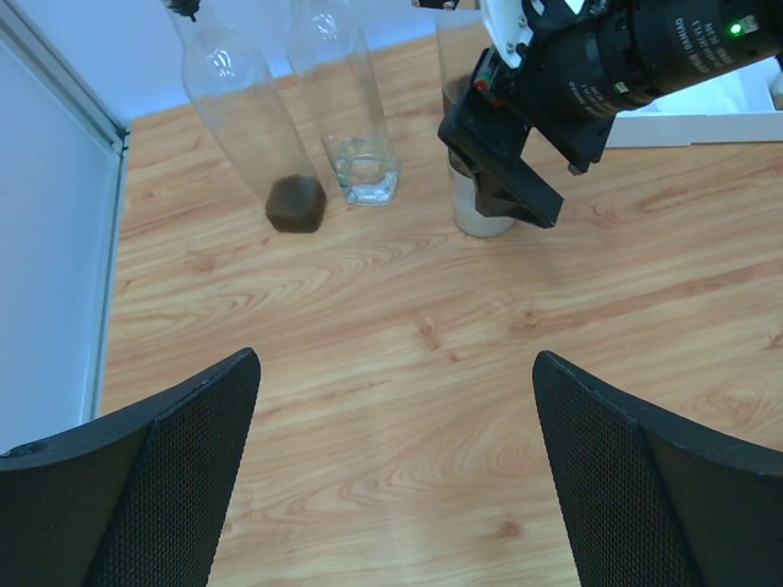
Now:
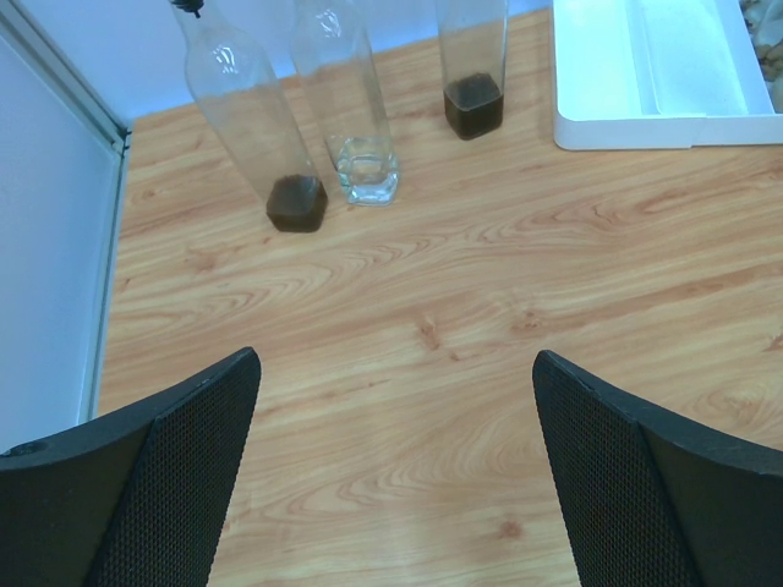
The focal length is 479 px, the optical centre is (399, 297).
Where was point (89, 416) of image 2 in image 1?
[92, 417]
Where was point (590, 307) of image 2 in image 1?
[589, 306]
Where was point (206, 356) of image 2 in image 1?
[206, 357]
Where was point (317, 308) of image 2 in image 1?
[317, 309]
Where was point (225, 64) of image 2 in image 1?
[222, 67]
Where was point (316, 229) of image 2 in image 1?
[315, 229]
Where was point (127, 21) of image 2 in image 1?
[124, 21]
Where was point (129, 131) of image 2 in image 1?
[127, 131]
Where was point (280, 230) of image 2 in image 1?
[280, 231]
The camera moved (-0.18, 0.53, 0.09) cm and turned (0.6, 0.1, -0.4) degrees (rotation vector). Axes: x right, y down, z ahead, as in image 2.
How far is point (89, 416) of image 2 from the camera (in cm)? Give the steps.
Match in image 1: (92, 417)
Lens distortion: small
With the camera's turn undone = (92, 417) rotated by (-0.6, -0.1, 0.4) degrees = (89, 420)
Disparity in y = 420 - 416 = 4 px, too small to triangulate
Estimated depth ≈ 48.9 cm
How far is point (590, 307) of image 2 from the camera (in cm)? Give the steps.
Match in image 1: (589, 306)
Lens distortion: small
With the camera's turn undone = (589, 306) rotated by (-0.6, -0.1, 0.4) degrees = (588, 312)
Disparity in y = 312 - 307 = 5 px, too small to triangulate
Estimated depth ≈ 42.0 cm
